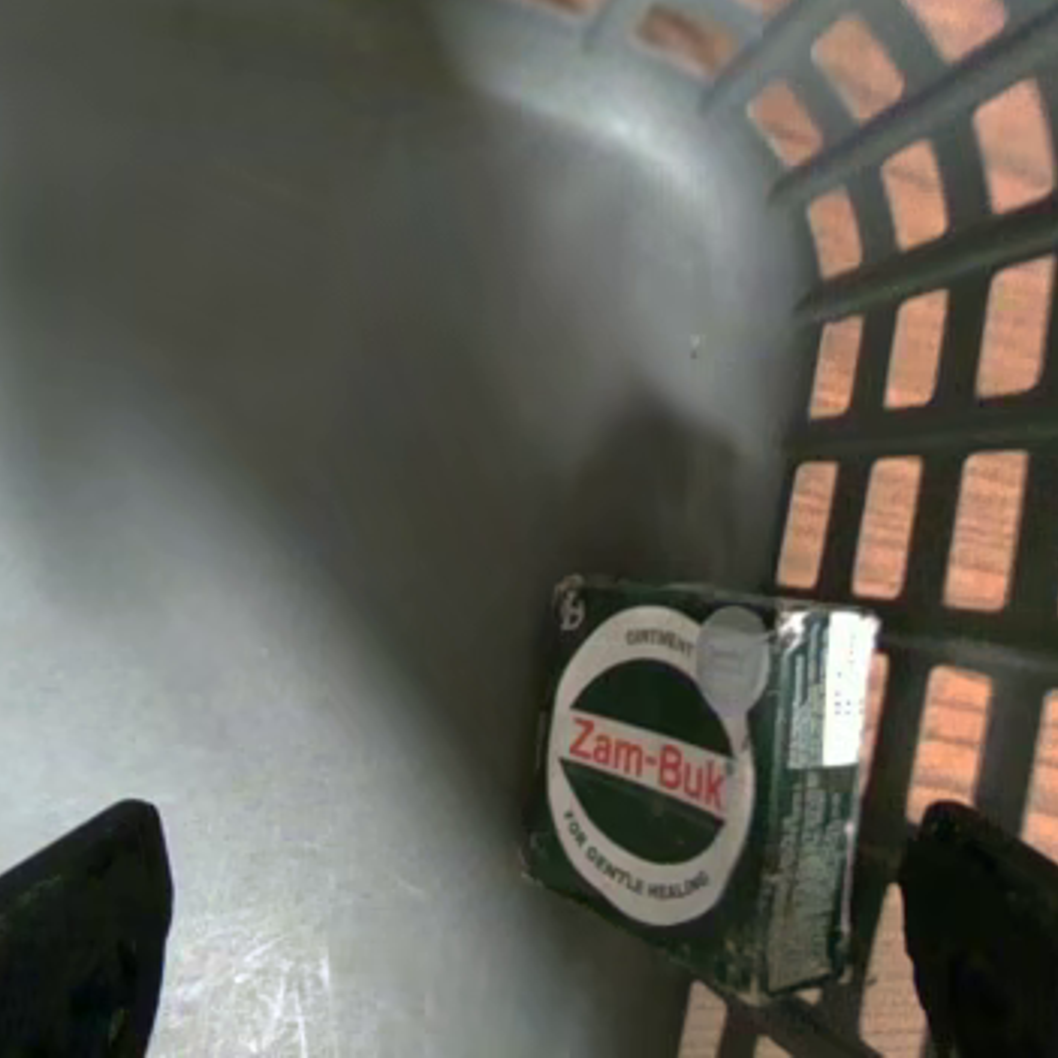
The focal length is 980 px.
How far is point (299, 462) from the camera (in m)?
0.201
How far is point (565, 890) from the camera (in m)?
0.188
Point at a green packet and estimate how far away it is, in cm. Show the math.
Pixel: (697, 773)
Endpoints: (677, 959), (722, 591)
Size in pixels = sqrt((722 - 677)^2 + (959 - 591)^2) = 371 px
Physical size ≈ 6.3 cm
Depth = focal length * physical size / size in pixels = 980 * 6.3 / 371 = 16.6 cm
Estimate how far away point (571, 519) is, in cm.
21.7
